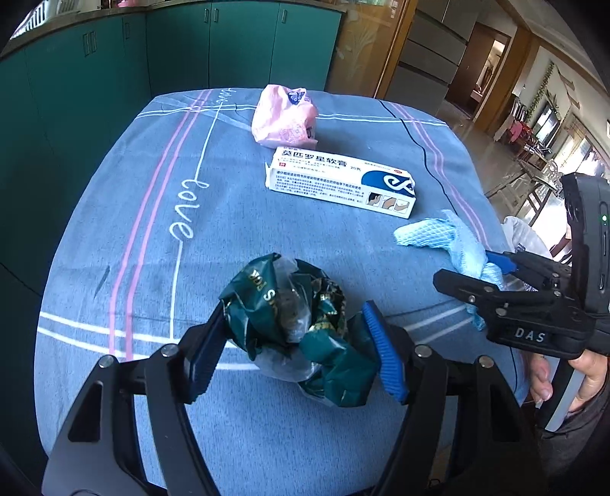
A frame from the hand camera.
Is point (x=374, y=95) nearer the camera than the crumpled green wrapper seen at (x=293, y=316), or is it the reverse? Going with the crumpled green wrapper seen at (x=293, y=316).
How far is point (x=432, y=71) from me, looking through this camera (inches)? Maybe 48.1 inches.
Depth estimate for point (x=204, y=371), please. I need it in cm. It's roughly 7.0 centimetres from the lens.
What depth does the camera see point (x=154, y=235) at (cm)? It's roughly 15.6 centimetres from the lens.
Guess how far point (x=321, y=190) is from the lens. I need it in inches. Looks like 7.8 inches.
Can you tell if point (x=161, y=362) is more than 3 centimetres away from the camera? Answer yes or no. Yes
